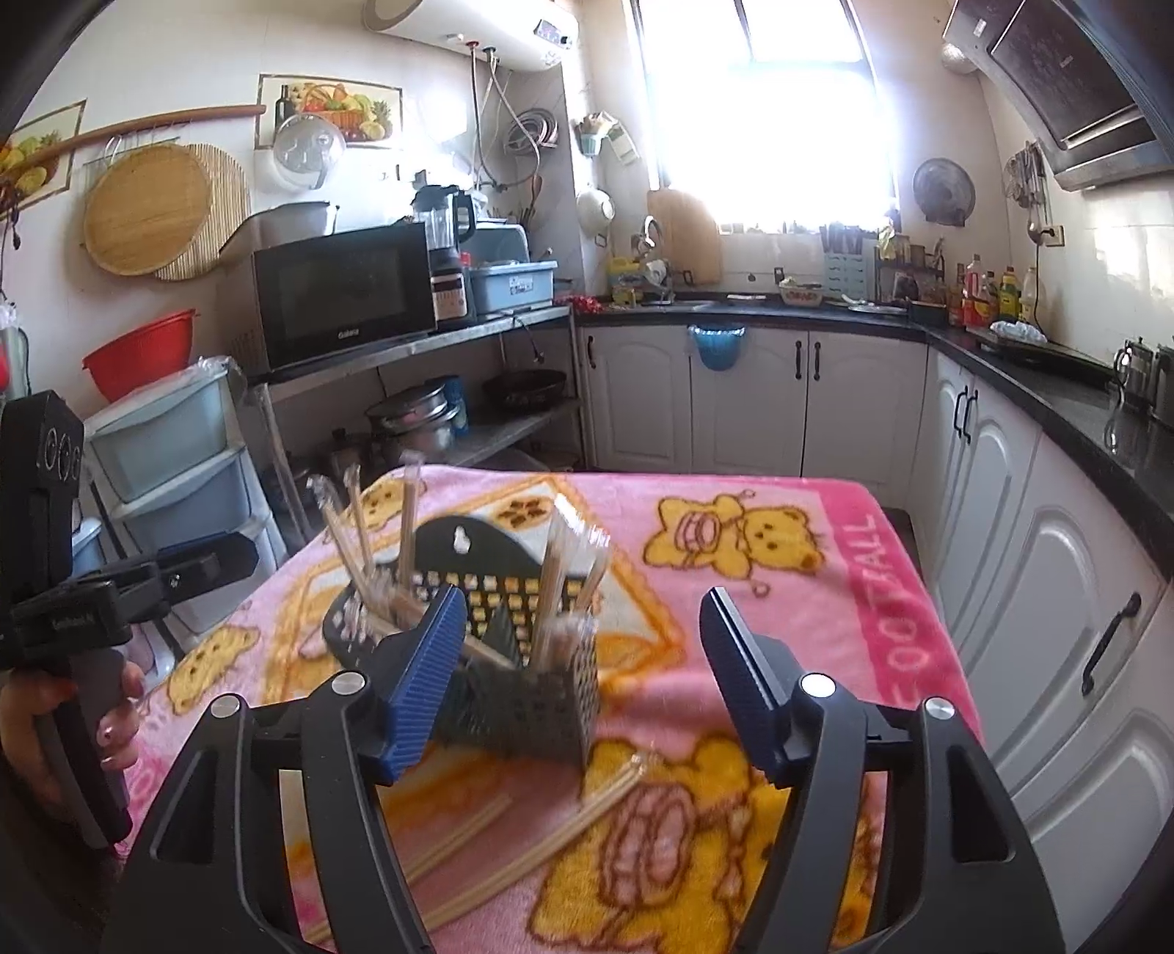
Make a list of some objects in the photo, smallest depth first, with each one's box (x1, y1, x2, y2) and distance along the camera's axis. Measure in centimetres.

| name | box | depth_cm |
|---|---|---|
| wrapped wooden chopsticks | [396, 451, 424, 593] | 29.4 |
| black microwave oven | [217, 224, 436, 378] | 70.3 |
| metal cooking pot | [365, 381, 449, 435] | 104.7 |
| black blender | [412, 185, 476, 322] | 105.4 |
| metal cooking pot | [315, 429, 371, 488] | 110.5 |
| metal cooking pot | [375, 406, 460, 469] | 112.3 |

